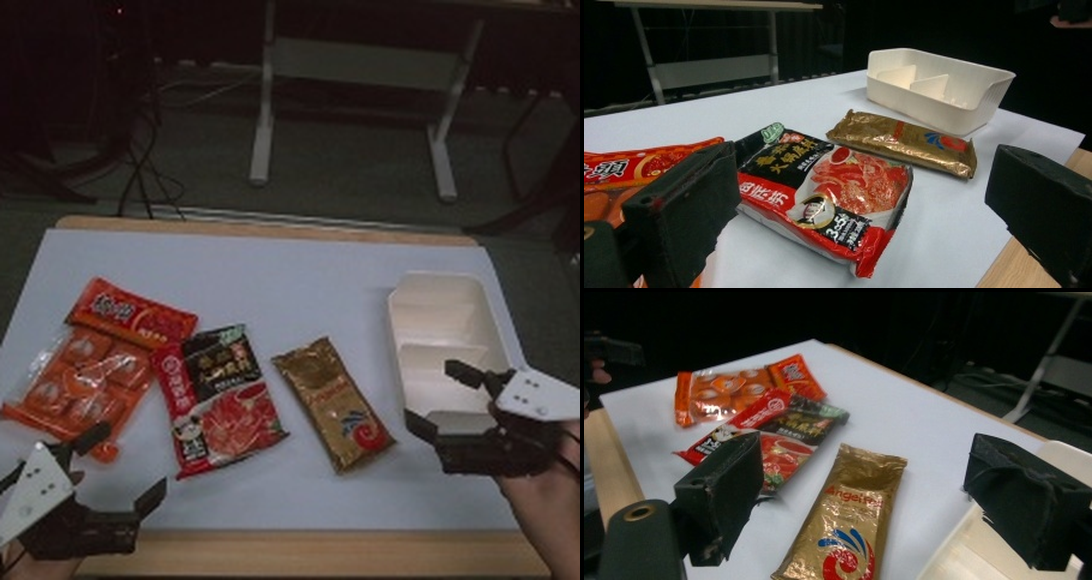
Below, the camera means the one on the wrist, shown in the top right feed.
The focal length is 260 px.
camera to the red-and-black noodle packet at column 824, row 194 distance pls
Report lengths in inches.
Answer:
Roughly 8.8 in.
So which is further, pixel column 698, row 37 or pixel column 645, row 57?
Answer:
Pixel column 698, row 37.
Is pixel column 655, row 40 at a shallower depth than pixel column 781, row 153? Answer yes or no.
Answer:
No.
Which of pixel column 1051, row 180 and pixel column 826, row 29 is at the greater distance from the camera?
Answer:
Pixel column 826, row 29.
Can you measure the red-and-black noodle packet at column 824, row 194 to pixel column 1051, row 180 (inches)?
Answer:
Roughly 6.8 in.
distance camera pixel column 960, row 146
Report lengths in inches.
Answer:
Roughly 13.6 in.
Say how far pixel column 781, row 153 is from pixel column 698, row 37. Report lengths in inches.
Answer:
Roughly 72.7 in.
